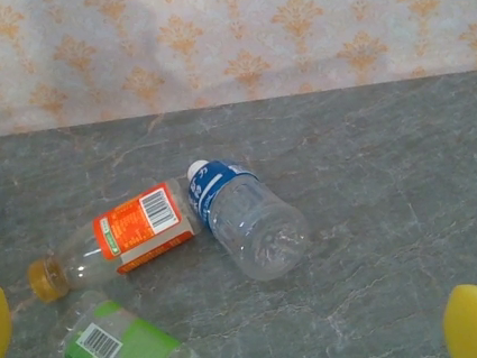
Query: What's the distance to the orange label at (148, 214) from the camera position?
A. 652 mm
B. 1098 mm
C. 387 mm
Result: C
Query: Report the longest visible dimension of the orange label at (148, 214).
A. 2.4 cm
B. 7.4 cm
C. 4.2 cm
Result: B
